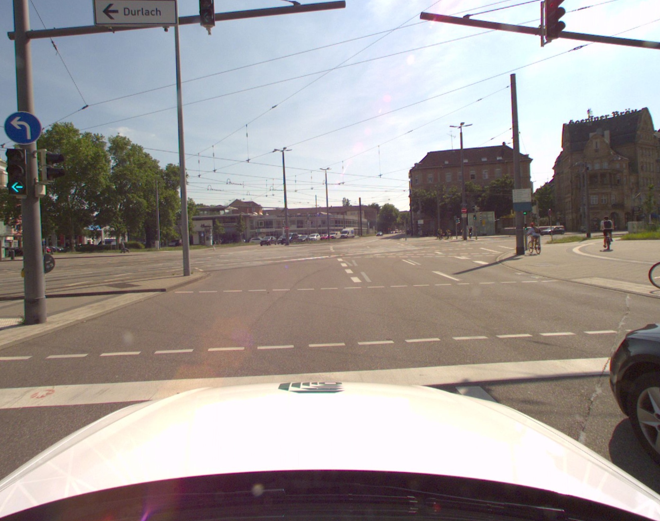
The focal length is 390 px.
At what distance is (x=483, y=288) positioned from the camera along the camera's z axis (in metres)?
11.0

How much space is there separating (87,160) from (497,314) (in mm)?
59771

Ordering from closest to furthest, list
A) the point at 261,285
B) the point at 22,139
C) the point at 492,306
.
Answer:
the point at 22,139 → the point at 492,306 → the point at 261,285

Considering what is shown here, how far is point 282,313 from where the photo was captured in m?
7.68

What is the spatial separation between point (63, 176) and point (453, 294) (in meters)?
9.04

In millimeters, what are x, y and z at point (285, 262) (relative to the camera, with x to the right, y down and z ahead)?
(-2447, 94, 21153)

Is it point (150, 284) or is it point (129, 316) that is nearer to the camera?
point (129, 316)

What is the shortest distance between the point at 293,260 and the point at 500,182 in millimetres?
66958

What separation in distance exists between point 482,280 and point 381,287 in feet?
11.9

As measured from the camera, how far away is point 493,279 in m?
13.0

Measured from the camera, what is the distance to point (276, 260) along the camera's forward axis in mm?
23249

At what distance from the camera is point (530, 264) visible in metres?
17.6

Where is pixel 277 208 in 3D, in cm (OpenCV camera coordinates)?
(-757, -750, 5554)

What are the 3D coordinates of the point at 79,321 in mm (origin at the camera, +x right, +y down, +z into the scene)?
(-4673, 1113, 7040)

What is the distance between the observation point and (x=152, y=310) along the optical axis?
26.6ft

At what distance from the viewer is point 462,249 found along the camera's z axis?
97.5 feet

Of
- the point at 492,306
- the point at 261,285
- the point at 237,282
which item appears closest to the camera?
the point at 492,306

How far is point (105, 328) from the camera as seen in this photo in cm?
652

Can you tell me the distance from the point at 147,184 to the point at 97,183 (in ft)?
28.8

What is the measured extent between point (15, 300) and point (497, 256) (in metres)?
22.0

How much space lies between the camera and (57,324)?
22.2 ft

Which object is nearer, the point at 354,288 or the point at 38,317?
the point at 38,317

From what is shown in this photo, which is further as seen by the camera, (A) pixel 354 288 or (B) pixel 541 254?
(B) pixel 541 254
